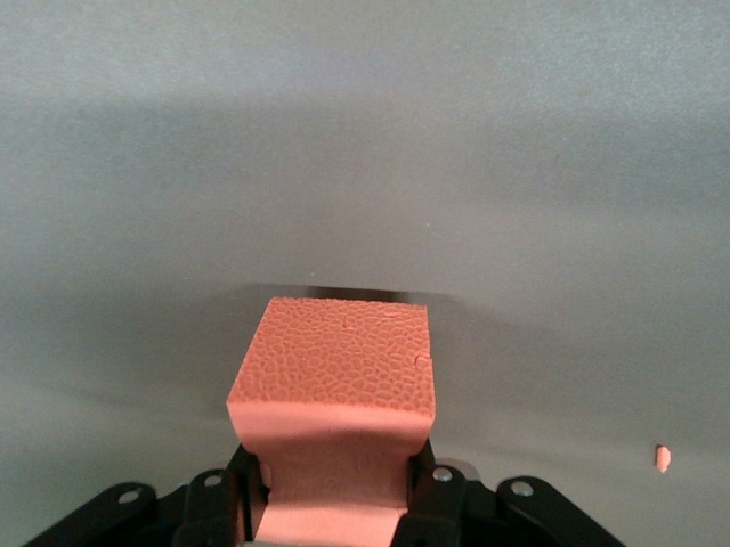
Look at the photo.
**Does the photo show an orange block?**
Yes.

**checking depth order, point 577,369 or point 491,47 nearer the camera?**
Point 491,47.

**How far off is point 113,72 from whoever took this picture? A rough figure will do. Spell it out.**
Seventeen centimetres.

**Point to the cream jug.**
Cream jug not found.

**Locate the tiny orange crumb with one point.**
662,457

